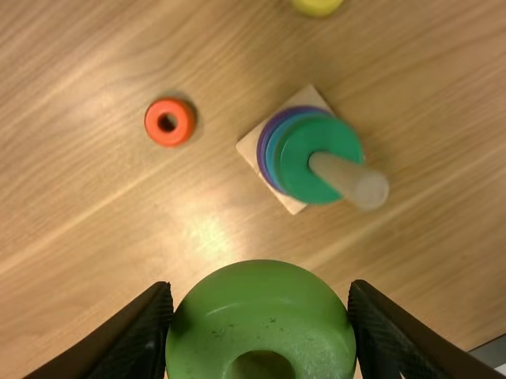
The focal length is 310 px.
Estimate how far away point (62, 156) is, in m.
0.293
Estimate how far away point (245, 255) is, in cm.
31.4
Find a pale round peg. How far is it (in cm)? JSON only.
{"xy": [360, 185], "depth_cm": 10.9}
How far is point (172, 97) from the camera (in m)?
0.281
